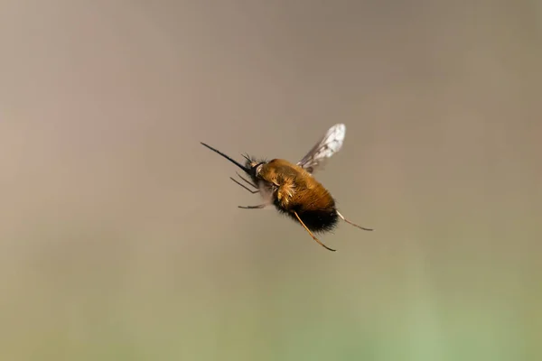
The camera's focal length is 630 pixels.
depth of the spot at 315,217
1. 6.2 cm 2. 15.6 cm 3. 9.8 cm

1

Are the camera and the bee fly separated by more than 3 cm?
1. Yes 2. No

1

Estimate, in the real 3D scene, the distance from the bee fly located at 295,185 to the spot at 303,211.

0.3 cm

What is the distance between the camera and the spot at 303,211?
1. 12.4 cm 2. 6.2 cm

2

